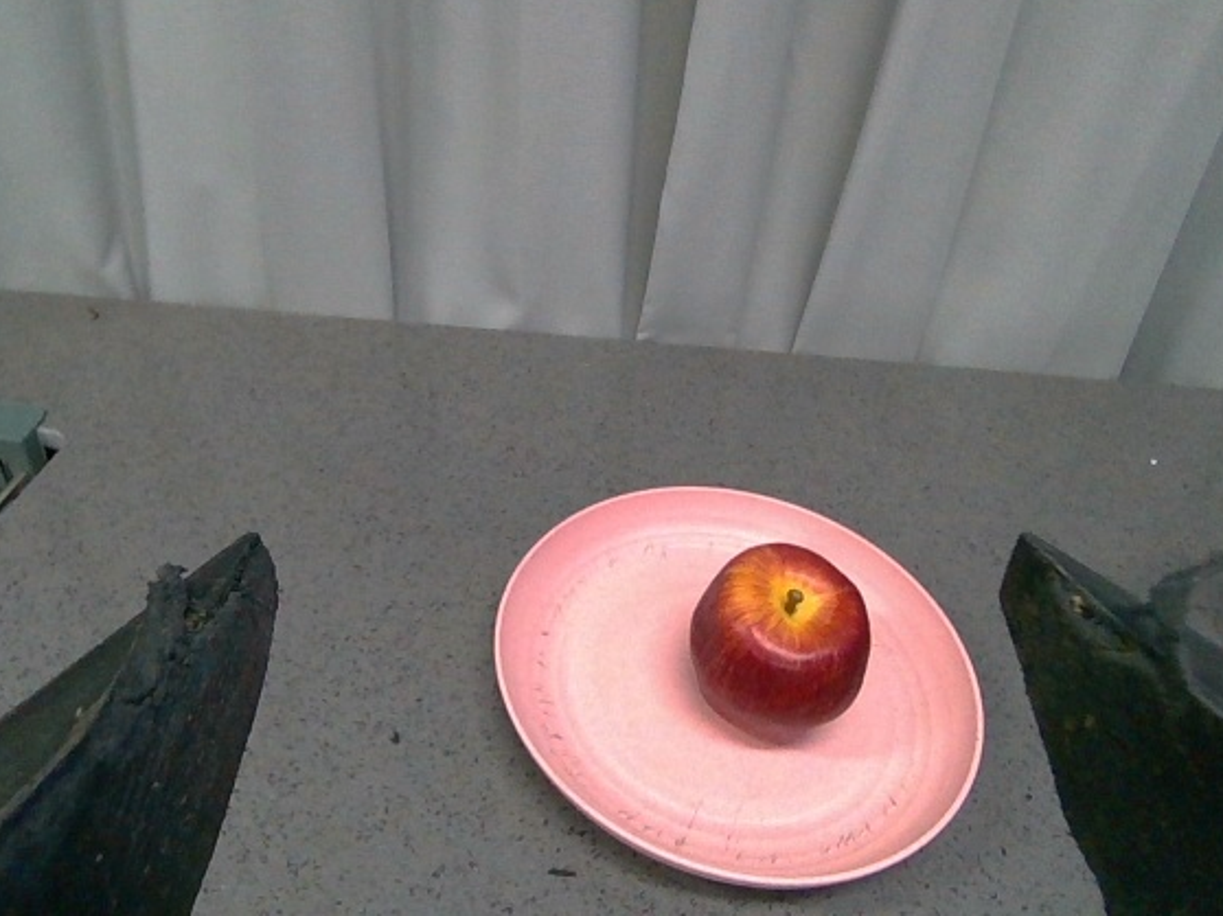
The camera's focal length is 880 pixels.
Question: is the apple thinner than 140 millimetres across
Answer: yes

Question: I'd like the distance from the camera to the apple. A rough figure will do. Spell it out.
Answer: three hundred sixty-nine millimetres

